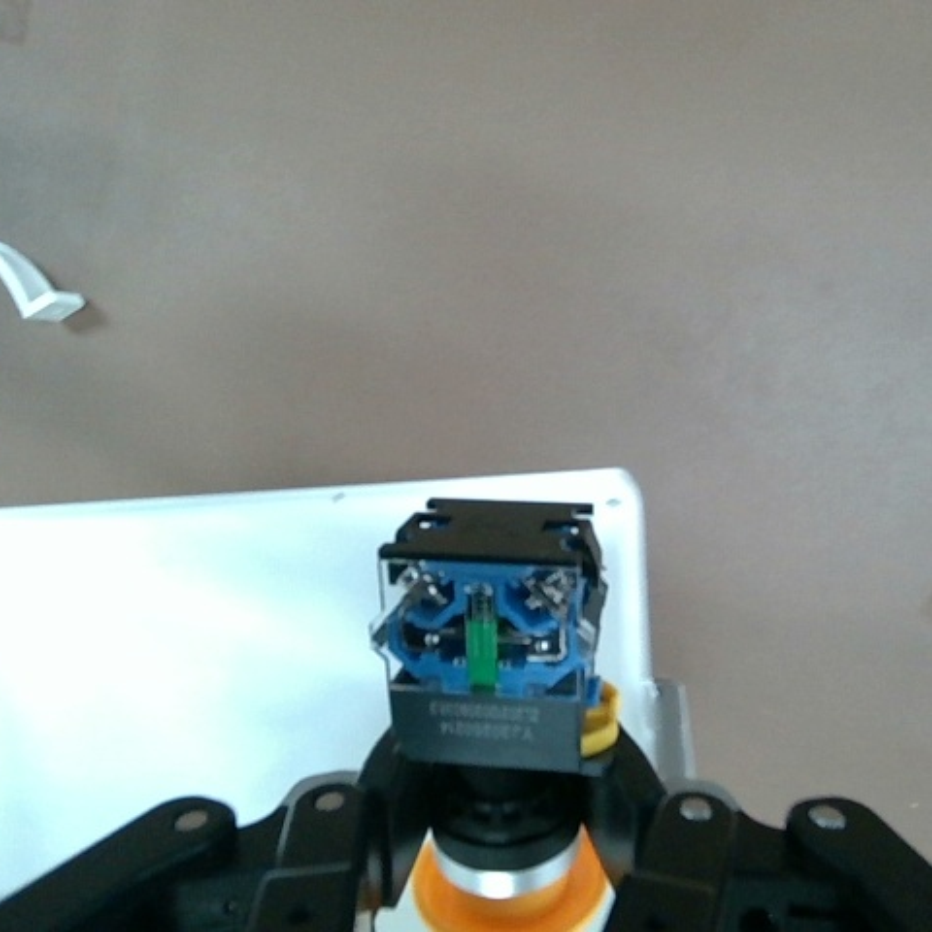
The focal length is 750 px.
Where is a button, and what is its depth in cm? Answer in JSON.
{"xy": [492, 653], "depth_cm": 12.0}
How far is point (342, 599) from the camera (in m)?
0.265
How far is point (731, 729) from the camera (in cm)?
44.6
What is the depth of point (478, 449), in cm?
46.1
